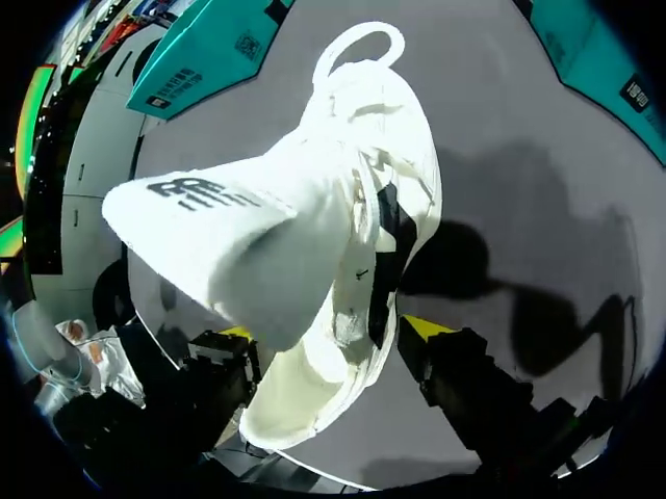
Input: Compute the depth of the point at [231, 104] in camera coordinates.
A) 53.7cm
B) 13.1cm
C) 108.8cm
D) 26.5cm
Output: D
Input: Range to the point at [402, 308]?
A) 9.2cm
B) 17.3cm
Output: B
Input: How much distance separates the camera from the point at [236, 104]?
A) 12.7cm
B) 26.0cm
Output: B
